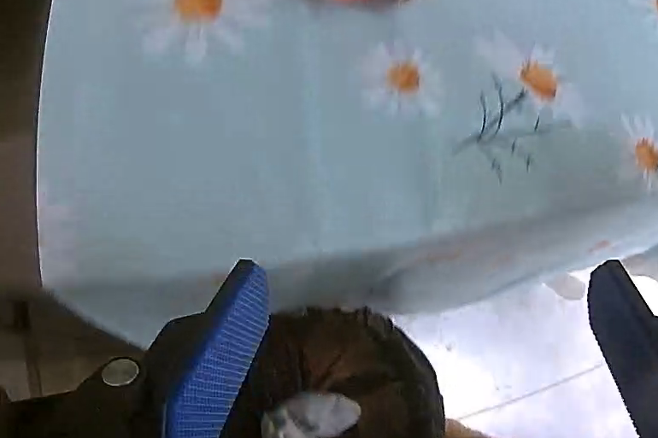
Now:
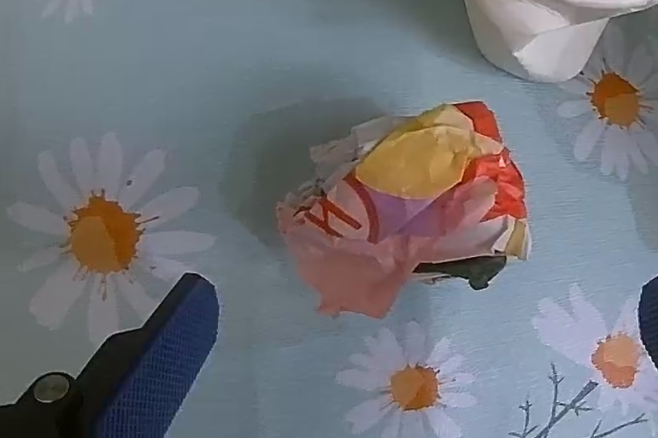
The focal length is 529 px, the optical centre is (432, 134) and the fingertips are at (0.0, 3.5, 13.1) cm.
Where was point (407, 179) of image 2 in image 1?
out of view
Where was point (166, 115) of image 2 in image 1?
out of view
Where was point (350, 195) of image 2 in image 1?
out of view
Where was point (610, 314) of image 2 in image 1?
[525, 50]
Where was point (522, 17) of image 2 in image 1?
out of view
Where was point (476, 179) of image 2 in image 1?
out of view
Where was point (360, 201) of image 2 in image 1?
out of view
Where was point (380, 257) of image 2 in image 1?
out of view
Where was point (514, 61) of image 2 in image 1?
out of view
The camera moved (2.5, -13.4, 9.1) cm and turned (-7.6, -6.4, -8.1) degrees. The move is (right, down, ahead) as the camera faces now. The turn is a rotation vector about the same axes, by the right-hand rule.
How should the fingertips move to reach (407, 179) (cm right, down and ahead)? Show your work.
Match in image 1: out of view, so can't triangulate
Depth by eye ≈ 11.7 cm
Right of the camera = (x - centre x) · depth / focal length = (407 - 432) · 11.7 / 529 = -0.6 cm
Down from the camera = (y - centre y) · depth / focal length = (179 - 134) · 11.7 / 529 = 1.0 cm
From the fingertips = (right, down, depth) - fingertips = (-0.6, 1.0, 11.7) - (0.0, 3.5, 13.1) = (-0.6, -2.5, -1.4) cm
Between the fingers? no
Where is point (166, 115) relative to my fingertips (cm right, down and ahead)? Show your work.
Match in image 1: out of view, so can't triangulate
Depth by eye ≈ 14.6 cm
Right of the camera ≈ -8.1 cm
Down from the camera ≈ -0.6 cm
From the fingertips = (right, down, depth) - fingertips = (-8.1, -0.6, 14.6) - (0.0, 3.5, 13.1) = (-8.1, -4.1, 1.5) cm
Between the fingers? no
